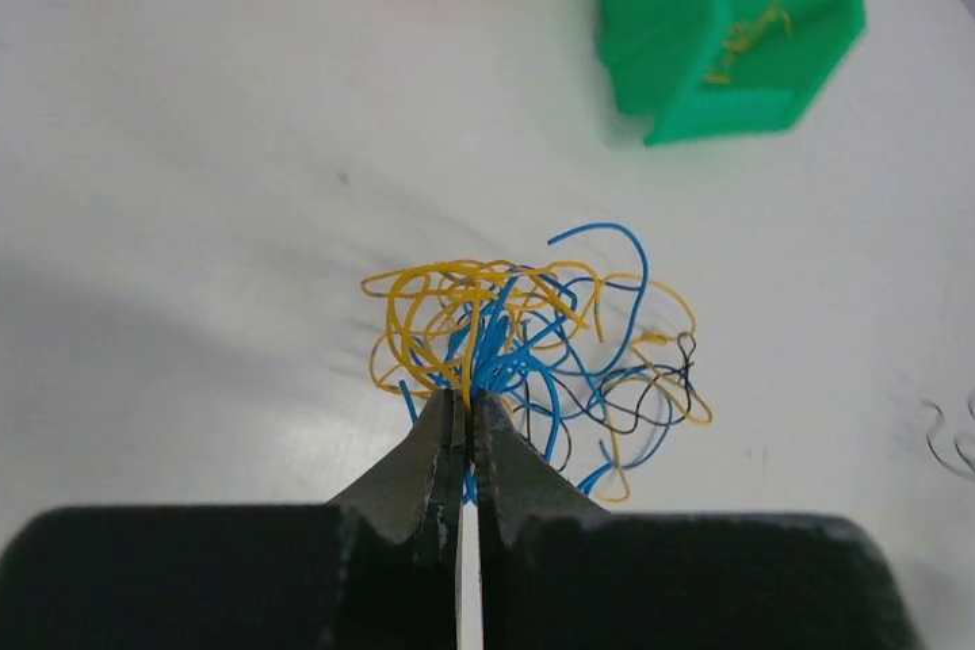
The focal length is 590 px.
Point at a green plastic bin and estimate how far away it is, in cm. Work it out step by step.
Pixel: (746, 44)
Endpoints: (610, 72), (830, 72)
Size in the image = 830 - 610 = 220 px
Real size ≈ 12.5 cm
Distance = focal length * real size / size in the image = 590 * 12.5 / 220 = 33.5 cm
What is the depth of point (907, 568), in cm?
46.4
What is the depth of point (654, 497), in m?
0.33
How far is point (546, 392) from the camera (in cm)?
29.6
